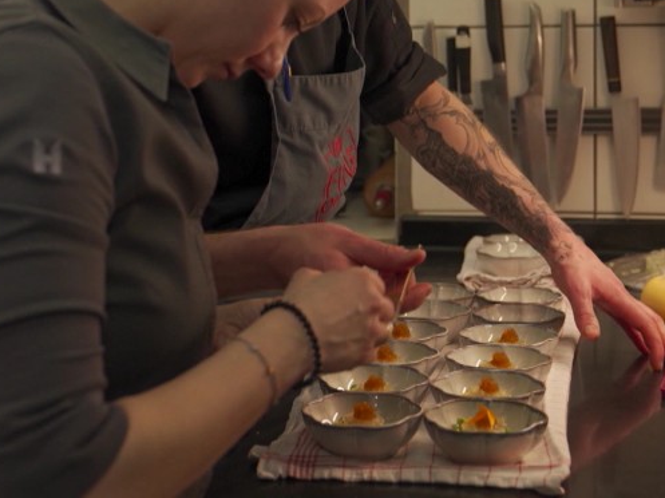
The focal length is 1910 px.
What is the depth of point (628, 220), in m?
3.197
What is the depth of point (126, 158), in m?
1.927
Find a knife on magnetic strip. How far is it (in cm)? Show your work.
Pixel: (621, 119)
Endpoints: (609, 16), (630, 214)
Apparent size = √((630 − 609)² + (214 − 16)²) = 199 px
Physical size ≈ 33.0 cm
Depth = focal length × physical size / apparent size = 1910 × 33.0 / 199 = 316.7 cm
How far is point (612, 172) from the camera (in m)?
3.220
